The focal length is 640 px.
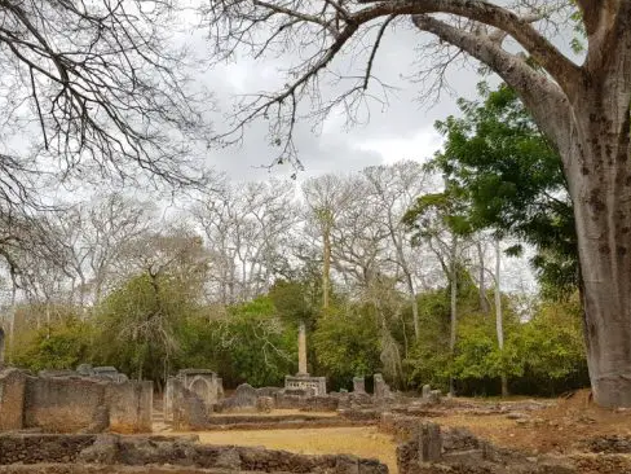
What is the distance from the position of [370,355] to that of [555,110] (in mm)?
24817

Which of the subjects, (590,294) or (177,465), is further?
(590,294)

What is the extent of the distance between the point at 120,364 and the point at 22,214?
98.4 ft

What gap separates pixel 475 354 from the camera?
32285mm

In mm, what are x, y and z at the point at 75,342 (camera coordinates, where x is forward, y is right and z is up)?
(31899, -12252, -5391)

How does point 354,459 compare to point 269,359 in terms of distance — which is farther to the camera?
point 269,359

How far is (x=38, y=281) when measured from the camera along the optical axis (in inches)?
211

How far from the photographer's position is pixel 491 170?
48.0 feet

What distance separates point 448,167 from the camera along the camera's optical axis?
15888 millimetres

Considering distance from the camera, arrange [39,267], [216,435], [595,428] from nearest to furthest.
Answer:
[39,267] → [595,428] → [216,435]

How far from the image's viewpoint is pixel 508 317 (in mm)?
36846

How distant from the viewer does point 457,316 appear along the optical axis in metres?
36.0

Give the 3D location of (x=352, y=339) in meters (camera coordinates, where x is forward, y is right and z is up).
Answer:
(35.58, 2.00, -5.68)

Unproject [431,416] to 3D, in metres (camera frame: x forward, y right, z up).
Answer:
(20.04, 3.54, -5.51)

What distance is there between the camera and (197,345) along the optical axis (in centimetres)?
3527

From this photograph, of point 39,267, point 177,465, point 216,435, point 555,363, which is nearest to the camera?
point 39,267

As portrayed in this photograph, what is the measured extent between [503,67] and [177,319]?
925 inches

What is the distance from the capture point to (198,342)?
3521cm

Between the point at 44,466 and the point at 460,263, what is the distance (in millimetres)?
30288

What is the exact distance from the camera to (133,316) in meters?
30.7

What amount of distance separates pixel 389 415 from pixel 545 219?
283 inches

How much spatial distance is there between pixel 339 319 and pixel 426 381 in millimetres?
5653

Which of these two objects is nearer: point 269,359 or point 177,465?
point 177,465
